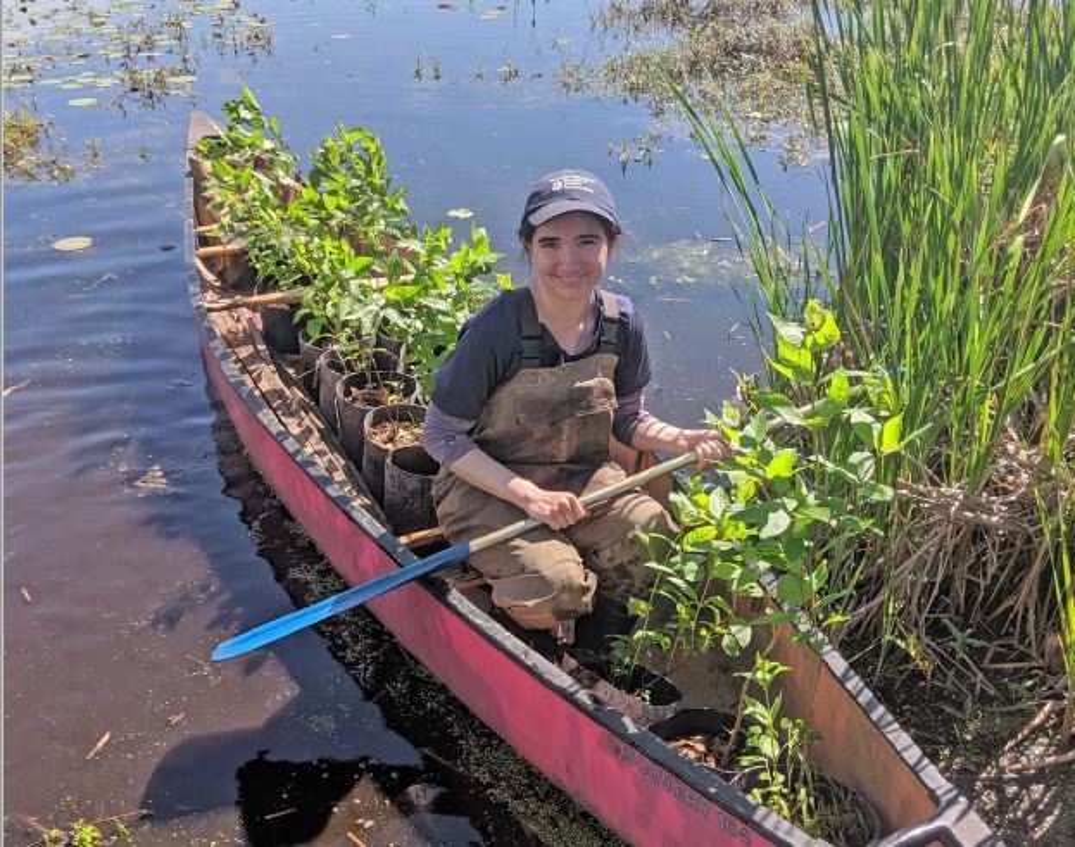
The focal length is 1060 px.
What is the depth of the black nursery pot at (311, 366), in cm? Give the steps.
Edges: (326, 336), (312, 396)
Real size ~ 30.6 cm
Size in the image = sqrt((326 - 312)**2 + (396 - 336)**2) = 62 px
Distance = focal length * real size / size in the image = 1060 * 30.6 / 62 = 523.2 cm
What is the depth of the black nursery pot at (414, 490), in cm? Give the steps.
Edges: (412, 446), (409, 533)
Real size ~ 34.5 cm
Size in the image = sqrt((412 - 409)**2 + (533 - 446)**2) = 87 px
Distance = focal length * real size / size in the image = 1060 * 34.5 / 87 = 420.3 cm
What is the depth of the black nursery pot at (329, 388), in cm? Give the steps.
Edges: (333, 347), (333, 431)
Real size ~ 39.2 cm
Size in the image = 431 - 347 = 84 px
Distance = focal length * real size / size in the image = 1060 * 39.2 / 84 = 494.7 cm
